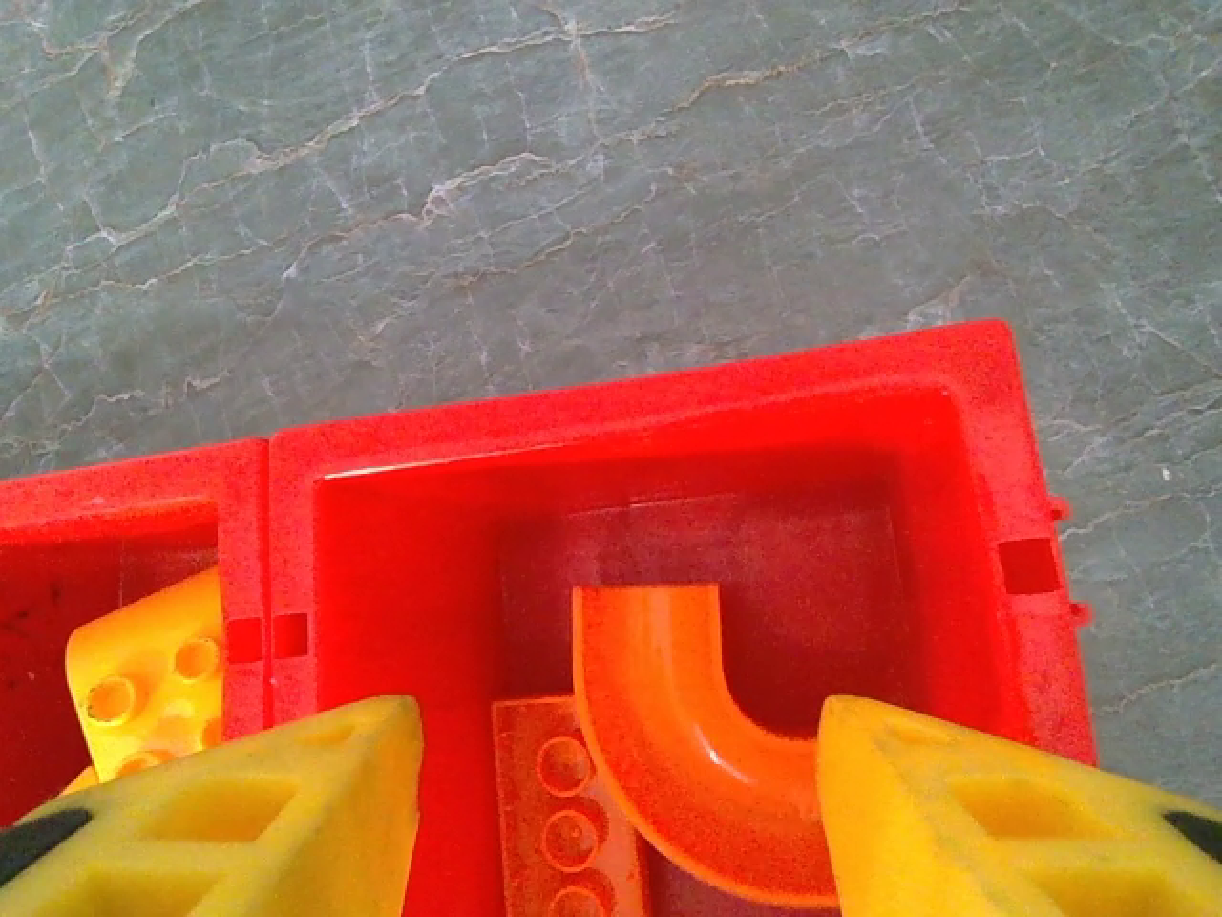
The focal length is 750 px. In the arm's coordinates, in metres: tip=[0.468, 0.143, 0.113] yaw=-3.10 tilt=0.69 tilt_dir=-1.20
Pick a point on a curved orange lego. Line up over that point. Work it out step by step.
Curved orange lego: at (718, 791)
Going straight down, the gripper lands at: (702, 680)
Error right in the image ~ 0.002 m
Error up in the image ~ -0.022 m
Image right, in the arm's axes = (cos(yaw), sin(yaw)) = (cos(-3.10), sin(-3.10)) = (-0.999, -0.042)
Image up, in the arm's axes = (-sin(yaw), cos(yaw)) = (0.042, -0.999)
Move = error right * image right + error up * image up = 0.002 * (-0.999, -0.042) + (-0.022) * (0.042, -0.999) = (-0.003, 0.022) m
Goal = tip + move = (0.468, 0.143) + (-0.003, 0.022) = (0.465, 0.165) m
Distance to move = sqrt((-0.003)**2 + 0.022**2) = 0.022 m
Lined up already (within 0.02 m)? 0.022 >= 0.02, so no
